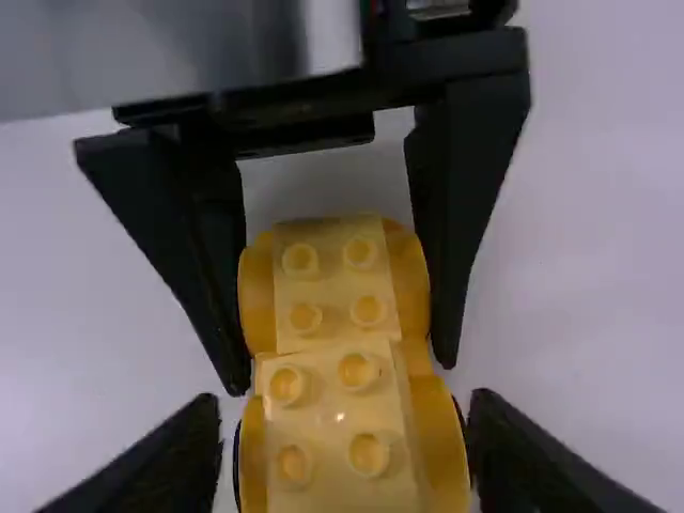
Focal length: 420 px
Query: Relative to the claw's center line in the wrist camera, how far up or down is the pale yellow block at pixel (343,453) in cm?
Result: 0.4 centimeters down.
